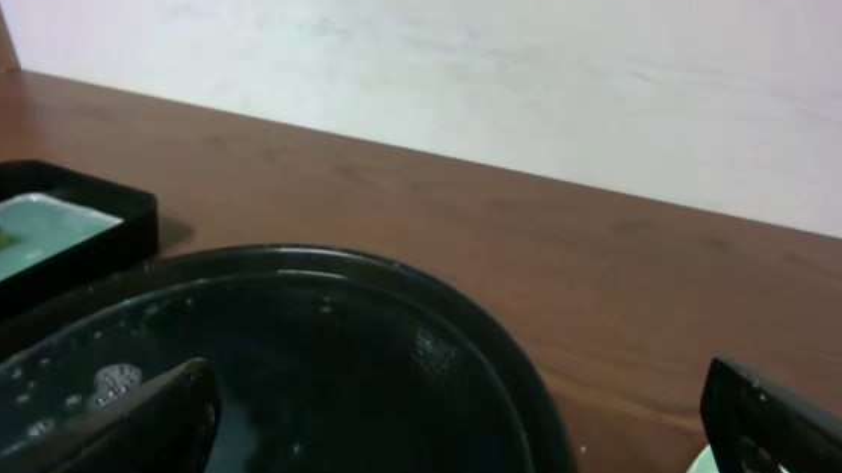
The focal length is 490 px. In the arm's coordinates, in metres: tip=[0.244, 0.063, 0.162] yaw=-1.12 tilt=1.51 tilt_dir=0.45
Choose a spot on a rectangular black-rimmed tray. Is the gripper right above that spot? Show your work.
Rectangular black-rimmed tray: pixel (121, 245)
Where the gripper would land: below the picture
Error right in the picture ≈ -0.251 m
Error up in the picture ≈ 0.253 m
Picture right, in the arm's axes = (cos(yaw), sin(yaw)) = (cos(-1.12), sin(-1.12)) = (0.436, -0.900)
Picture up, in the arm's axes = (-sin(yaw), cos(yaw)) = (0.900, 0.436)
Move = error right × picture right + error up × picture up = -0.251 × (0.436, -0.900) + 0.253 × (0.900, 0.436) = (0.118, 0.336) m
New position = tip + move = (0.244, 0.063) + (0.118, 0.336) = (0.362, 0.399) m
Distance to move = √(0.118² + 0.336²) = 0.356 m
Lined up (within 0.02 m)? 0.356 ≥ 0.02, so no
